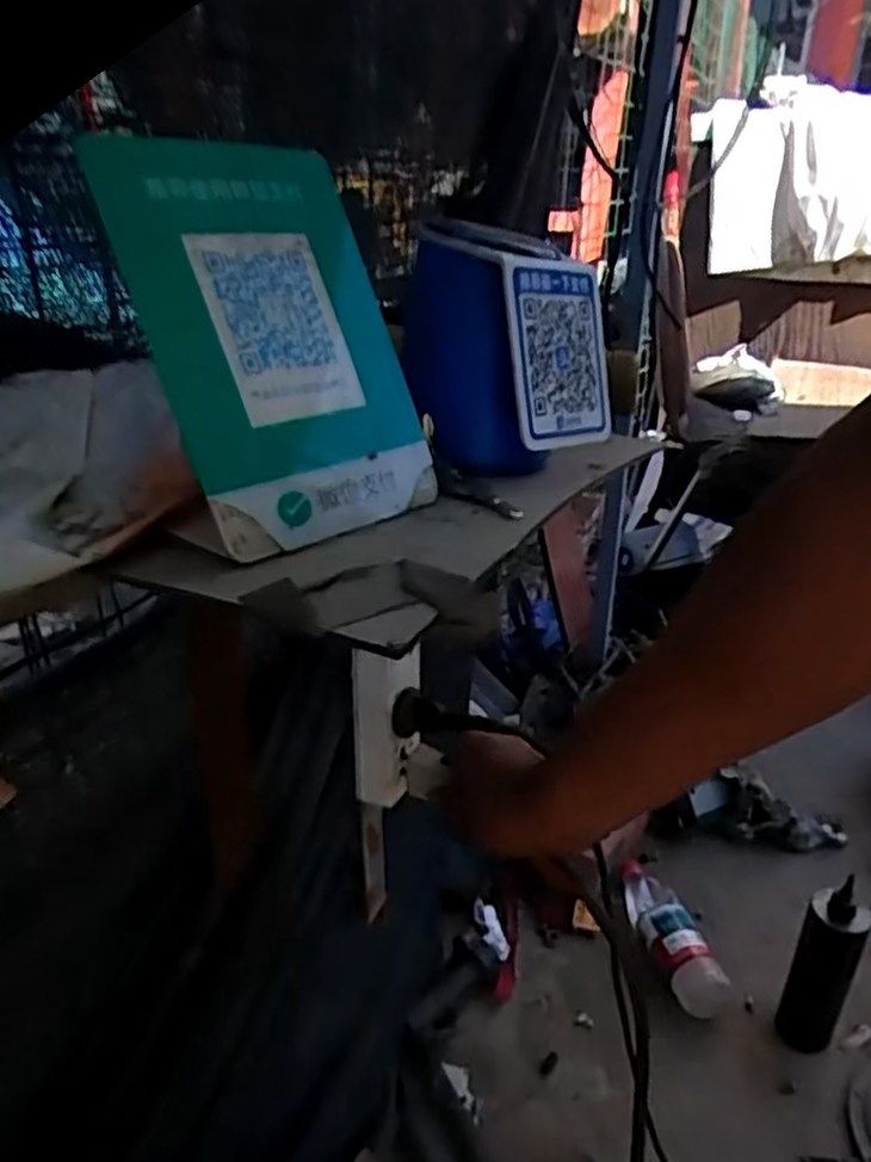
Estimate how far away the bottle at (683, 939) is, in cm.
106.1
